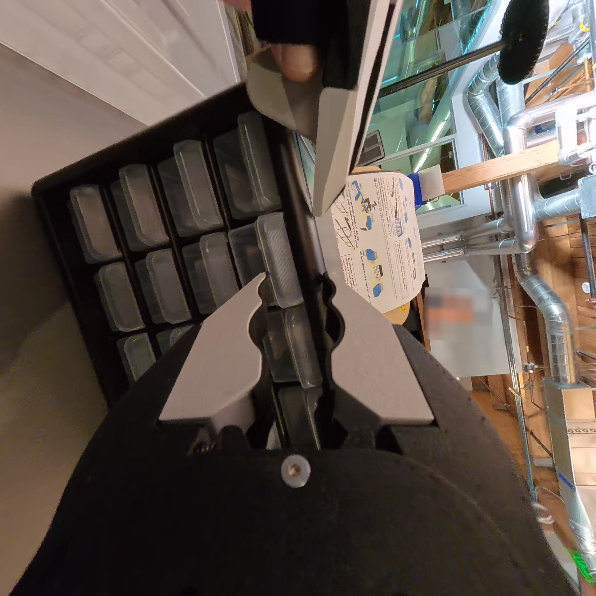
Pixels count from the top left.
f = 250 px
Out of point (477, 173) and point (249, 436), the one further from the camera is point (477, 173).
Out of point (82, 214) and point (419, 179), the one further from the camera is point (419, 179).
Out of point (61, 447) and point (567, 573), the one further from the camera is point (567, 573).
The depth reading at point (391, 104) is 14 ft.
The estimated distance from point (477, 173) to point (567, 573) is 17 ft.
